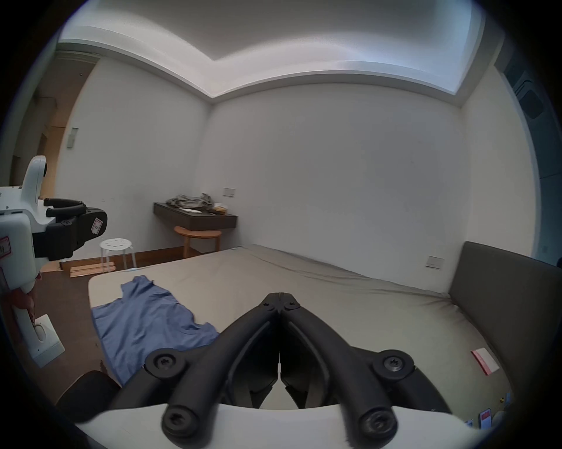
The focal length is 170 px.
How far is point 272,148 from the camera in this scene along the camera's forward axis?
5.278 ft

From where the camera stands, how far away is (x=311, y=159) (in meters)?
1.45

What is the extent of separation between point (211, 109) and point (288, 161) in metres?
1.72

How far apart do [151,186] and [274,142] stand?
1.57m

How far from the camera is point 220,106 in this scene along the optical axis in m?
1.93

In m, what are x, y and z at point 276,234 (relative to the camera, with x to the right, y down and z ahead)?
(-0.044, 0.099, 1.627)

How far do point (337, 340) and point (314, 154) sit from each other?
1.56m

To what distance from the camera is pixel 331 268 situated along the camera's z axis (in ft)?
4.39

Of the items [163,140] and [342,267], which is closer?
[342,267]

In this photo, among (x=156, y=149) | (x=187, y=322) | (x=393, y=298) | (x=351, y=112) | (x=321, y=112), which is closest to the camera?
(x=187, y=322)

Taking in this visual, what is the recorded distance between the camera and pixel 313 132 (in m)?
1.42

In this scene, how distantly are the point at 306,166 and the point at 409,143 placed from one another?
98.4 cm

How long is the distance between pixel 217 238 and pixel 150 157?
4.468ft

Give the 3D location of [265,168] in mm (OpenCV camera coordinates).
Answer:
(-161, -579, 1649)

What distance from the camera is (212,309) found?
59.8 centimetres

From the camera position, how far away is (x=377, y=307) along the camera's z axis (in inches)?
30.62

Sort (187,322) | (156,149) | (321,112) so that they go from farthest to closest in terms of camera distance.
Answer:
(156,149), (321,112), (187,322)

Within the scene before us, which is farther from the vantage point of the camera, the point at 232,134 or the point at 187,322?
the point at 232,134

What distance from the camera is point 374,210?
1230 mm

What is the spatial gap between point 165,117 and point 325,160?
2028 millimetres

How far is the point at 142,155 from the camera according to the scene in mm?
1402

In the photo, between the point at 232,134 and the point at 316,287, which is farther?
the point at 232,134

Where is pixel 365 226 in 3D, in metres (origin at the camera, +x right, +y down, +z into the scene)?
(0.700, 0.018, 1.269)
